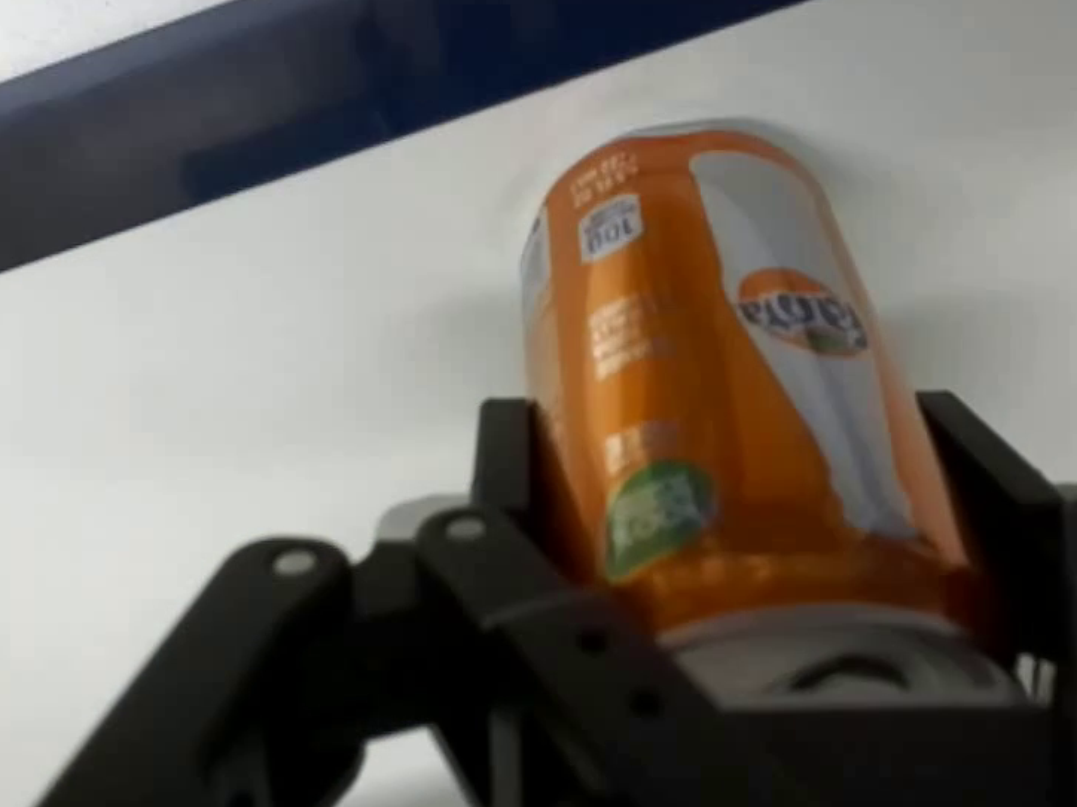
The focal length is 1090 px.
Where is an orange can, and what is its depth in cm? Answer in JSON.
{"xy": [744, 488], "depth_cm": 12.5}
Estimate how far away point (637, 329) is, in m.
0.146
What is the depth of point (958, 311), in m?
0.224
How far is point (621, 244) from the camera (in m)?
0.160
